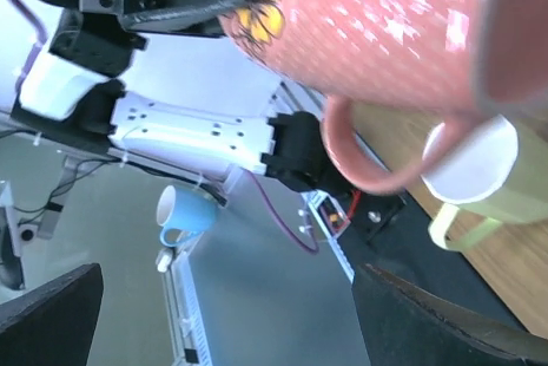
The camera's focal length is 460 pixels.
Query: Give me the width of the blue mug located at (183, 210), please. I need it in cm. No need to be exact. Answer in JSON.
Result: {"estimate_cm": 11}
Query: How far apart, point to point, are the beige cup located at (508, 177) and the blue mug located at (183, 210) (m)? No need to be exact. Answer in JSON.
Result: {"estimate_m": 0.64}
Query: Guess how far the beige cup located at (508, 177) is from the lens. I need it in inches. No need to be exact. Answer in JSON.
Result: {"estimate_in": 13}
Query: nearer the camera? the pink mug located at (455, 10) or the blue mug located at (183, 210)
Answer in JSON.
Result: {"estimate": "pink mug"}
